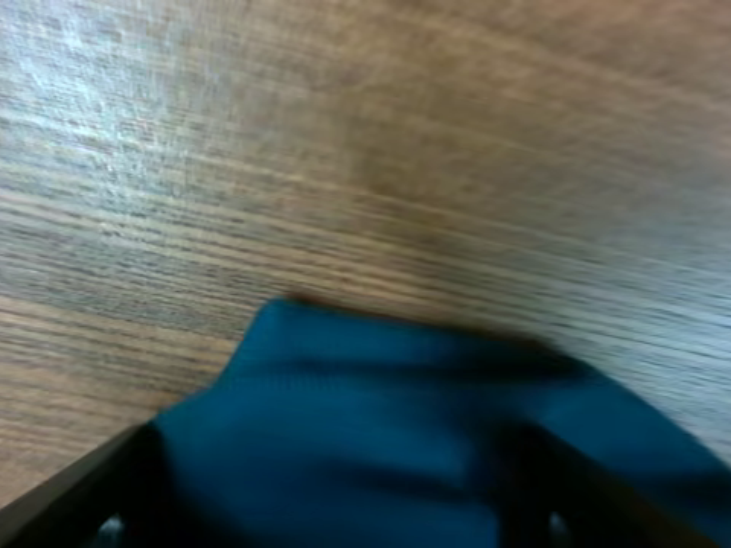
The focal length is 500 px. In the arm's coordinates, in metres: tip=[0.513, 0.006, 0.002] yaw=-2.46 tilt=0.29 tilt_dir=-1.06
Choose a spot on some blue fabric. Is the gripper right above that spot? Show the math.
Blue fabric: pixel (332, 449)
Spot straight below the gripper: (336, 440)
Gap right in the picture ≈ -0.001 m
Gap up in the picture ≈ -0.002 m
Picture right, in the arm's axes = (cos(yaw), sin(yaw)) = (cos(-2.46), sin(-2.46)) = (-0.777, -0.630)
Picture up, in the arm's axes = (-sin(yaw), cos(yaw)) = (0.630, -0.777)
Move = gap right · picture right + gap up · picture up = -0.001 · (-0.777, -0.630) + (-0.002) · (0.630, -0.777) = (0.000, 0.002) m
Target = tip + move = (0.513, 0.006) + (0.000, 0.002) = (0.513, 0.008) m
Distance to move = √(0.000² + 0.002²) = 0.002 m
Lined up (within 0.02 m)? 0.002 < 0.02, so yes
